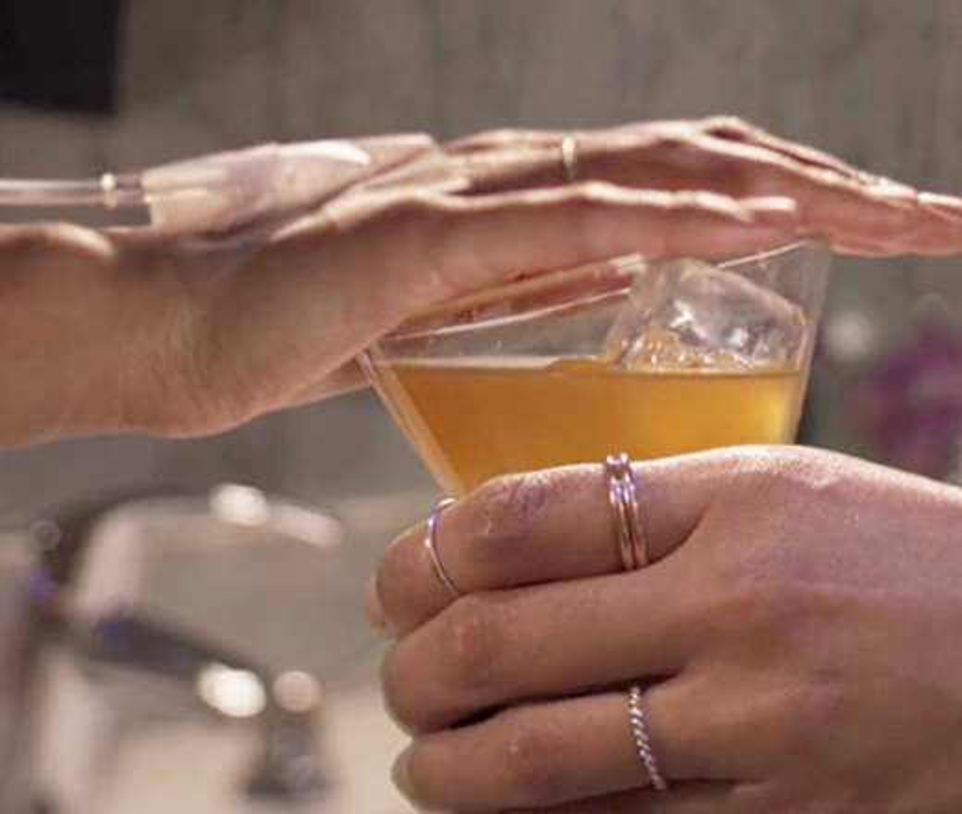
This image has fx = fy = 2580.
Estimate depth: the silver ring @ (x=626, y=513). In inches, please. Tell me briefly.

The silver ring @ (x=626, y=513) sits about 17 inches away.

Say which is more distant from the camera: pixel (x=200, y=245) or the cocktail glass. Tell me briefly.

The farther one is pixel (x=200, y=245).

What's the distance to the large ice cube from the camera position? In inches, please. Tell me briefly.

Looks like 19 inches.

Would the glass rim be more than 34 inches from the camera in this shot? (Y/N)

N

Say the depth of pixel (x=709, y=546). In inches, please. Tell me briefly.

Roughly 17 inches from the viewpoint.

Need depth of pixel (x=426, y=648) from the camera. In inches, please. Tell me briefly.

It's about 18 inches away.

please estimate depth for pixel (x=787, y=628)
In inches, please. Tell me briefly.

Depth: 17 inches.

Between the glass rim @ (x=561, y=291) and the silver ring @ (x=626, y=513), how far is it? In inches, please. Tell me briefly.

Roughly 3 inches in a straight line.

